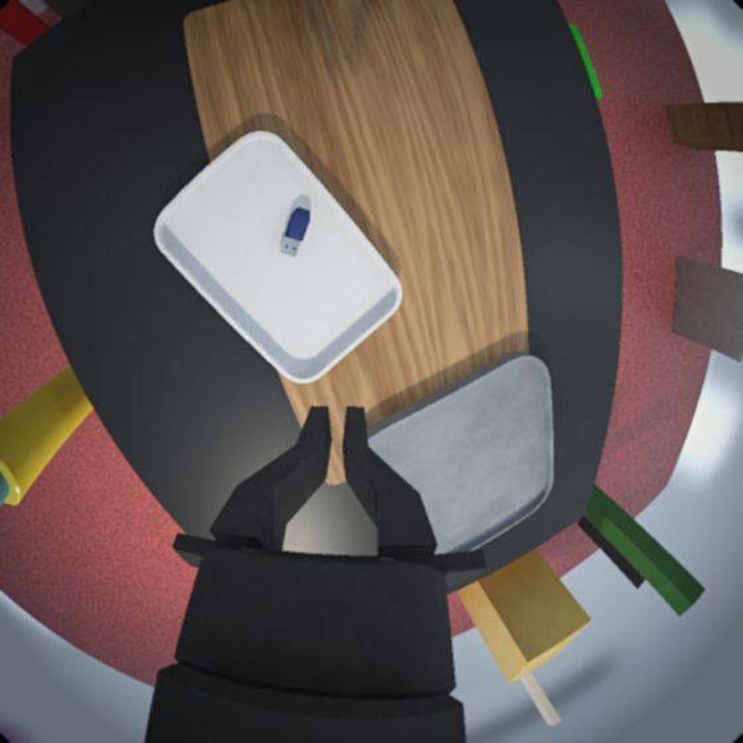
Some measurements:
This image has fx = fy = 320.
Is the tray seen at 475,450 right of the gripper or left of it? right
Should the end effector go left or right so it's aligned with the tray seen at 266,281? left
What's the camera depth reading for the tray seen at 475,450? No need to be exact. 0.34 m
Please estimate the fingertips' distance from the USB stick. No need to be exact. 0.14 m
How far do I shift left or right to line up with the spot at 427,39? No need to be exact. right 0.06 m
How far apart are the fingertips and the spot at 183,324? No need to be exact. 0.16 m
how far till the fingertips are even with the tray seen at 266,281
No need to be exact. 0.12 m
